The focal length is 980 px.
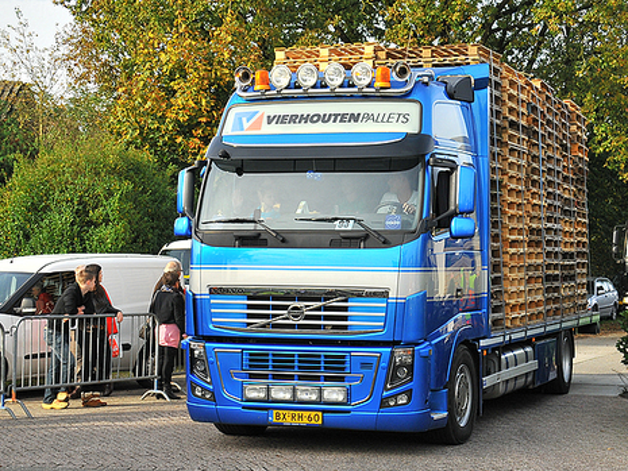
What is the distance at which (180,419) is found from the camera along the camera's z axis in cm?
1151

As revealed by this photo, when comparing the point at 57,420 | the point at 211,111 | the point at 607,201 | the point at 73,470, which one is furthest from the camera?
the point at 607,201

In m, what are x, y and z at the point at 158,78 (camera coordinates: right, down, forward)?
(-3.86, -3.90, 24.63)

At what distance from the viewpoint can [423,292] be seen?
29.0 feet

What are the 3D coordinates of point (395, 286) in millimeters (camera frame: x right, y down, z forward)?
(721, 457, 8709)

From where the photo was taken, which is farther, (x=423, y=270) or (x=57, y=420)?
(x=57, y=420)

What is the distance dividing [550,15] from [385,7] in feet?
15.4

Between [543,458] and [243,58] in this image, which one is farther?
[243,58]

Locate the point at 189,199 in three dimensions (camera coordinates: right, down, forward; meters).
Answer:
(-1.22, -0.36, 9.70)

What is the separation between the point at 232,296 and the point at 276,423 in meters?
1.24

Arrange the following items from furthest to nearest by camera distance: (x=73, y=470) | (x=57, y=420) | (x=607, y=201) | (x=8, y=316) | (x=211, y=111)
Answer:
(x=607, y=201)
(x=211, y=111)
(x=8, y=316)
(x=57, y=420)
(x=73, y=470)

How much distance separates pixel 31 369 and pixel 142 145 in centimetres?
1297

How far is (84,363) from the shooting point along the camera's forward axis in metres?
12.8

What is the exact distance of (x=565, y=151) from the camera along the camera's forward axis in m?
14.5

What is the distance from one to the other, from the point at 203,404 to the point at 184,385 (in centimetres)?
609

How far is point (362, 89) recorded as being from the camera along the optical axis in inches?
372

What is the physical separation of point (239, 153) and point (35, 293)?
604 centimetres

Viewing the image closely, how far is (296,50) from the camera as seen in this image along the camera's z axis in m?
11.4

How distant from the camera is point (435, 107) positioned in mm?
9473

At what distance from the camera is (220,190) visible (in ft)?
30.8

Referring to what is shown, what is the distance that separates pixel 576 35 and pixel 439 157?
20886 millimetres

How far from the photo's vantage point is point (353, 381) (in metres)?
8.87
